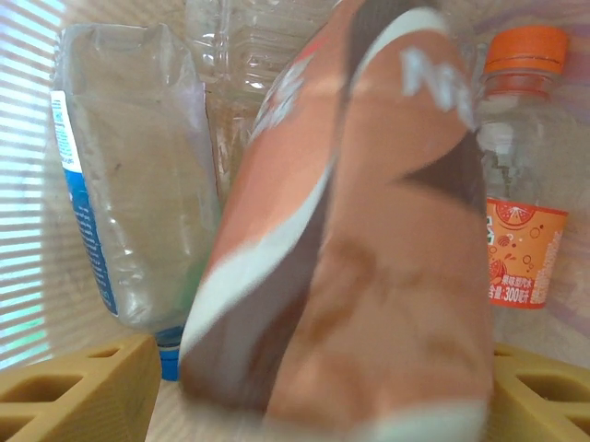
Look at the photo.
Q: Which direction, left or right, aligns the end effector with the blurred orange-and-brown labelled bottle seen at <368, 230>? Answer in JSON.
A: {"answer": "right"}
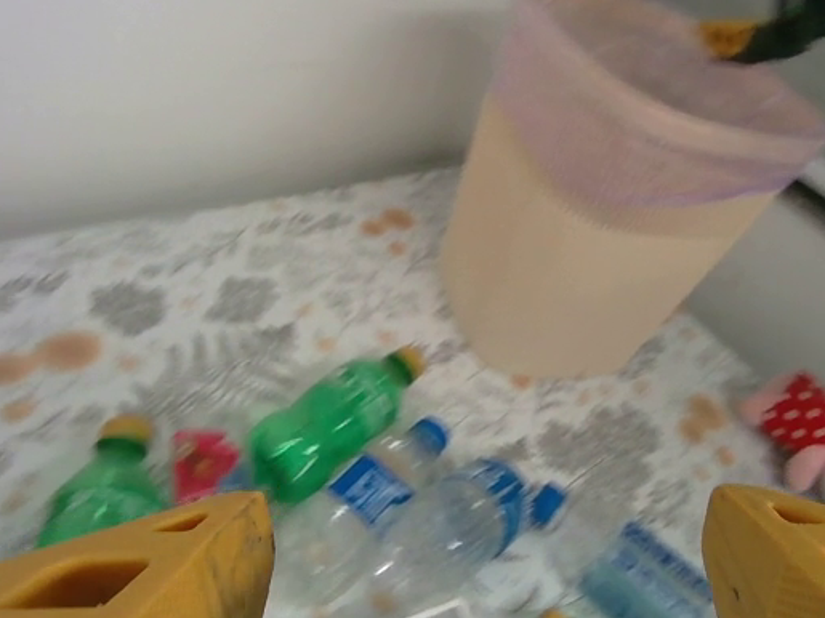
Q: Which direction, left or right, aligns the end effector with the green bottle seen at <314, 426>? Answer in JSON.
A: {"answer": "left"}
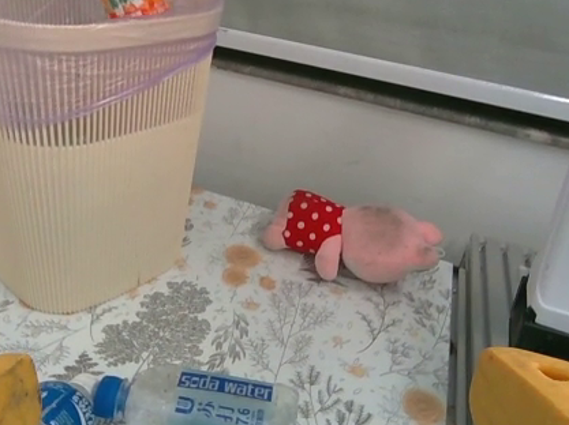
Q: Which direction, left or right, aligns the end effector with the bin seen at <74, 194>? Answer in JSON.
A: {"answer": "left"}
